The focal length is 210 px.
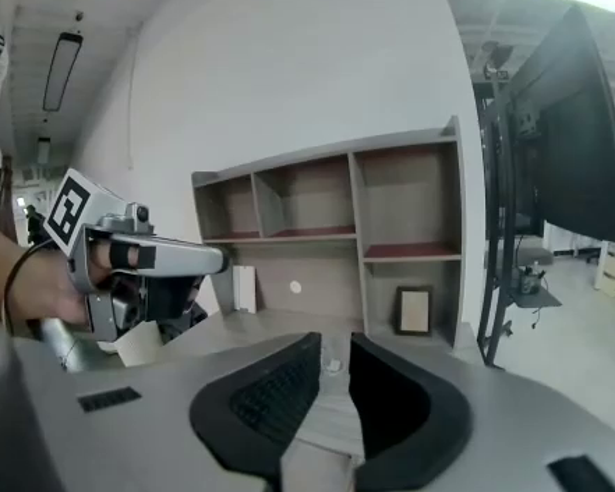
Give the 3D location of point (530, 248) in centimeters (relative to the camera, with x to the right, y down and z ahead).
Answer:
(105.7, 3.0, 67.1)

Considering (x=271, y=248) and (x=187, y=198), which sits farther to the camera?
(x=187, y=198)

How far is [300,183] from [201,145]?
1.825 feet

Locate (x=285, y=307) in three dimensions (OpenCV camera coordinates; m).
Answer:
(-0.098, 0.261, 0.888)

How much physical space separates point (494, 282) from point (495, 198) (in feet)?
1.552

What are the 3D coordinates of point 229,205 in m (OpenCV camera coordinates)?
(-0.335, -0.169, 0.879)

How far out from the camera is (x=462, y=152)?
35.4 cm

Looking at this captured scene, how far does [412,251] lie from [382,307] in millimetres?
257

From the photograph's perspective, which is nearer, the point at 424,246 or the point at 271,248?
the point at 424,246

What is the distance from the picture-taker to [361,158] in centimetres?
54.3

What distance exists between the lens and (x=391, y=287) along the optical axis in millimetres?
653

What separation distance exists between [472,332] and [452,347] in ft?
0.341

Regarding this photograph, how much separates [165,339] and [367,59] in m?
1.771

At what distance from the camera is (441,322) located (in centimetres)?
57.7

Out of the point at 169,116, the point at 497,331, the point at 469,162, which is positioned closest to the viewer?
the point at 469,162

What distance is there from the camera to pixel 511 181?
2.122 ft

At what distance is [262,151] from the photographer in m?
0.732

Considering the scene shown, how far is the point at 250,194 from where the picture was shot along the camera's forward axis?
814mm

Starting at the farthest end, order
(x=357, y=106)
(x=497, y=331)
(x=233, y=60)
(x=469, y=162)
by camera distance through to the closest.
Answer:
(x=497, y=331) → (x=233, y=60) → (x=357, y=106) → (x=469, y=162)

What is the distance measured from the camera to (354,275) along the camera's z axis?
2.288 feet

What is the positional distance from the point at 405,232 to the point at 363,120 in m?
0.364

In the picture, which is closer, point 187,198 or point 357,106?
point 357,106

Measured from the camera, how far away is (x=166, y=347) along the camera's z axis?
29.49 inches
